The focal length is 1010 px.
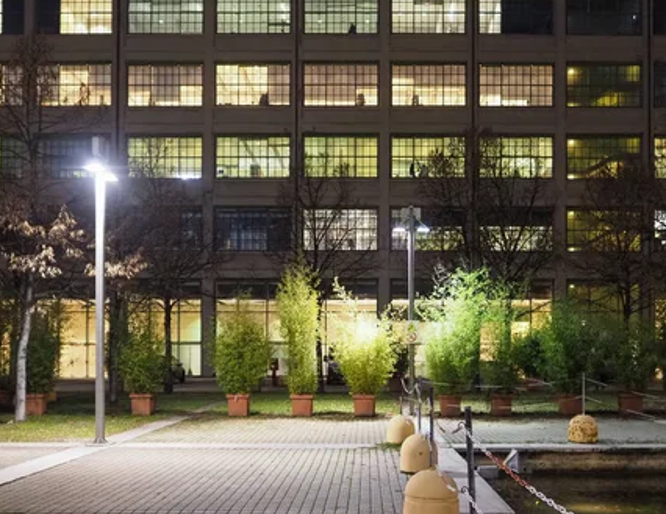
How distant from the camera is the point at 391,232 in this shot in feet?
165

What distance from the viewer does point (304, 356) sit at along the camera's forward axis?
2818cm

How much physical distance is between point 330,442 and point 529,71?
34418mm

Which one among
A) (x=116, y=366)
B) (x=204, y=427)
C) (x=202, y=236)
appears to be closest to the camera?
(x=204, y=427)

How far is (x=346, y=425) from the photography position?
25.3m

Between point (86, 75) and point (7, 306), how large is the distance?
24.2 metres

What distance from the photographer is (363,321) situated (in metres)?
27.4

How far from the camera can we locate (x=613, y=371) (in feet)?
91.3

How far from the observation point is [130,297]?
116ft

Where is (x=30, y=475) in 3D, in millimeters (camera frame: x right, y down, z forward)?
(-4850, 3512, 16463)

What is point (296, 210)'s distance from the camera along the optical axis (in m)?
43.7

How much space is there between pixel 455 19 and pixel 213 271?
18.2 m

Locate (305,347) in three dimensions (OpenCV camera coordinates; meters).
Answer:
(-0.76, 2.54, 28.33)

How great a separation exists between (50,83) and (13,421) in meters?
9.17

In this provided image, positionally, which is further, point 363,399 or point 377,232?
point 377,232

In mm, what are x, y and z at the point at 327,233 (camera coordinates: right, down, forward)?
(-247, -1083, 46425)

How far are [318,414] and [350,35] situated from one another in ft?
92.5

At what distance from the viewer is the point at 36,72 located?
26.4m

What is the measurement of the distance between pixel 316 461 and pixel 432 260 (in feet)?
93.6

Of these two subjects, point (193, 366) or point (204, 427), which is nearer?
point (204, 427)

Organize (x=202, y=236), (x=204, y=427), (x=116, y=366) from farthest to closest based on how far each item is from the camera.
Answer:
(x=202, y=236), (x=116, y=366), (x=204, y=427)

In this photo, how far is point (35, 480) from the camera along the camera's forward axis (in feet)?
52.4

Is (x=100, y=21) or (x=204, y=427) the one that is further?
(x=100, y=21)
